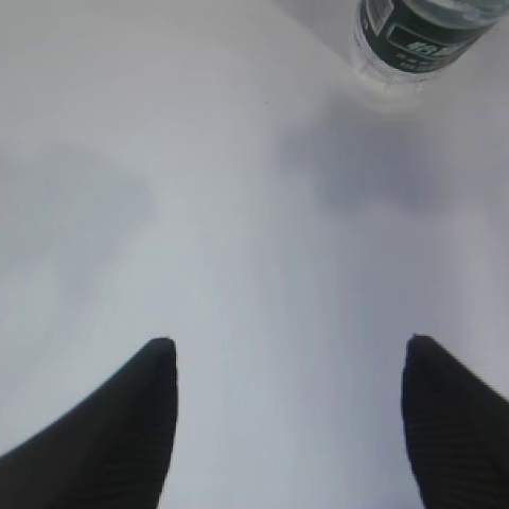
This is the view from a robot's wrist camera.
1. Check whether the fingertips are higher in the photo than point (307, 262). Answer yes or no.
No.
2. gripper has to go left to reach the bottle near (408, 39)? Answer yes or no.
no
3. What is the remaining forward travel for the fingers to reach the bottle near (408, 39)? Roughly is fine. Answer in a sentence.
The along-axis distance from the fingertips to the bottle near (408, 39) works out to 5 in.
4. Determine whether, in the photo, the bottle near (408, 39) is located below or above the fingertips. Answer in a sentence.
In the photo, the bottle near (408, 39) is above the fingertips.
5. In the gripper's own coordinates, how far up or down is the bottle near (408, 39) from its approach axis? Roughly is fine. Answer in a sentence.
The TCP, moving up or down in the end effector's frame to center on the bottle near (408, 39), needs to go 3 in up.
